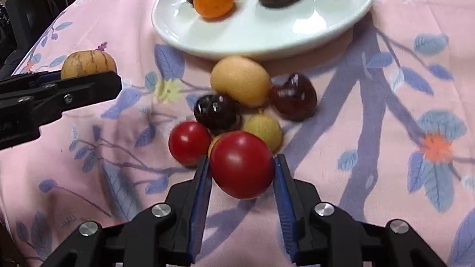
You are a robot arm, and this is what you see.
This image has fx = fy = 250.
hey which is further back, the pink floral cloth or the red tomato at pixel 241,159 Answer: The pink floral cloth.
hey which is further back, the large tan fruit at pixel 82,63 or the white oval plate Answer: The white oval plate.
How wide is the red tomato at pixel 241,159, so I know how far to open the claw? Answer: About 2.8 centimeters.
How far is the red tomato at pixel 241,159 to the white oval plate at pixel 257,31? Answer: About 16.7 centimeters.
